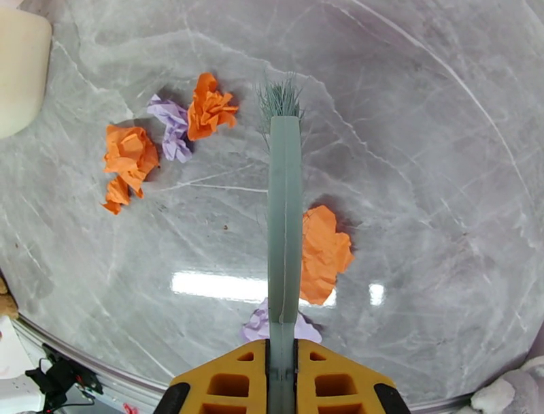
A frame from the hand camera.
Q: Compute the depth of the point at [384, 225] in camera coordinates. Measure in centimetres. Leave out the unit.
A: 24.4
Q: Could you work out the distance between the point at [379, 344] and the point at [384, 225]? Measure in centimetres. Leave out the unit.
A: 13.7
Q: Find the distance between the point at [249, 152] and the point at [148, 135]. Measure in centimetres. Leave out the unit.
A: 10.8
Q: How much depth separates the point at [287, 342] from the point at [249, 152]? Measure in centimetres. Leave out the unit.
A: 17.1
Q: Distance of the point at [266, 71] from the lens? Measure in centimetres. Leave out the unit.
A: 22.9
